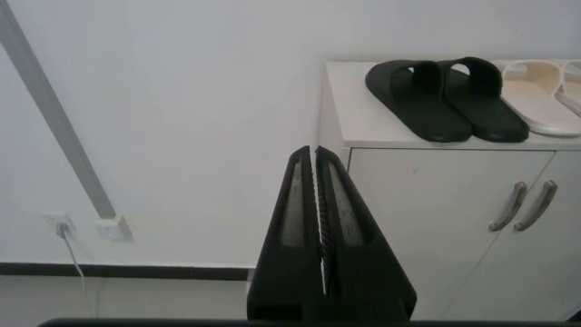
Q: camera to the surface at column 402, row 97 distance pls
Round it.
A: The depth is 32 cm.
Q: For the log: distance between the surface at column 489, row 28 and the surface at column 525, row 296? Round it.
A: I get 43 cm.
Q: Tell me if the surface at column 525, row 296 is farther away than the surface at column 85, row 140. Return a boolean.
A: false
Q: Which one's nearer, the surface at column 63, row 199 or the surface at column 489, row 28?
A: The surface at column 489, row 28 is closer.
